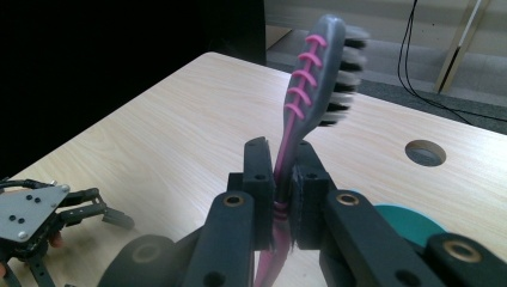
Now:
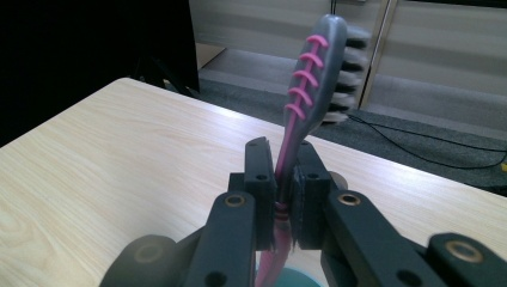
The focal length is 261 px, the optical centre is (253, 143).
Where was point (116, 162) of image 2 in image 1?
[211, 123]
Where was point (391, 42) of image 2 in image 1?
[491, 13]
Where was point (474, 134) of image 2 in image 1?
out of view
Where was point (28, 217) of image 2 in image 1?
[145, 162]
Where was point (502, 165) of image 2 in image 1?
out of view
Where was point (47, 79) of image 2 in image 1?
[138, 59]
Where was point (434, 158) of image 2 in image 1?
out of view
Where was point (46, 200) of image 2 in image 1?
[157, 150]
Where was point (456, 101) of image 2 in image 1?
out of view
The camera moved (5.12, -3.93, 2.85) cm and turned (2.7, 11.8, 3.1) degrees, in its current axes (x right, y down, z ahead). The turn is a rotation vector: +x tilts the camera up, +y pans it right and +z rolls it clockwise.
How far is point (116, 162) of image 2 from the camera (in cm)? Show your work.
Same point in image 1: (211, 123)
Lens distortion: small
Corrected for the turn = (211, 123) rotated by (-2.7, -11.8, -3.1) degrees = (153, 139)
Parallax in x = 153 - 116 = 37 px
Pixels from centre = 153 - 253 = -100 px
Depth = (focal length × move right - pixels from centre × move ahead) / parallax = (261 × 5.12 - (-100) × 2.85) / 37 = (1336.32 - (-285)) / 37 = 1621.32 / 37 = 43.8 cm
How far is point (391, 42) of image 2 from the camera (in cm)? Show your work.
Same point in image 1: (491, 13)
Lens distortion: small
Corrected for the turn = (491, 13) rotated by (-2.7, -11.8, -3.1) degrees = (398, 35)
Parallax in x = 398 - 391 = 7 px, too small to triangulate
Estimated depth ≈ 122.8 cm
